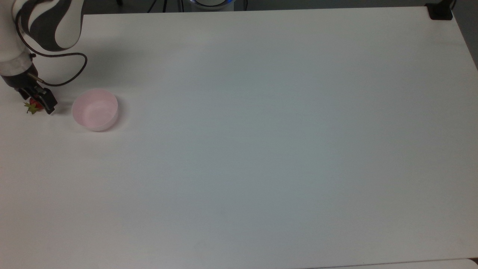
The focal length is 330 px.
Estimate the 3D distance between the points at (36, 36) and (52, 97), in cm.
20.9
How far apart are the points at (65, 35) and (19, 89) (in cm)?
30.9
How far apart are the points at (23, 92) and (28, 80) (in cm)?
13.4
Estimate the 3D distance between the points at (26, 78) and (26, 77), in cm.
0.2
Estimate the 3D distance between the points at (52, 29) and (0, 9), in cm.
9.5
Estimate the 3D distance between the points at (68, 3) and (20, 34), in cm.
15.4
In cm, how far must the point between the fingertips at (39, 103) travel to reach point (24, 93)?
4.4
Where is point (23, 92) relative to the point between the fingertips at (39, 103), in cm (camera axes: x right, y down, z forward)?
-3.2, -2.8, -1.9
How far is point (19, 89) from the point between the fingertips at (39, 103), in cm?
5.7
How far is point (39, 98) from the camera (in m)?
0.854
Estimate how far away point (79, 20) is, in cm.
71.1
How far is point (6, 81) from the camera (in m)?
0.783
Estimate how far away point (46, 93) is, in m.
0.826
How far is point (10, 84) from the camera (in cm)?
79.0
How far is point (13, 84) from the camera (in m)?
0.786
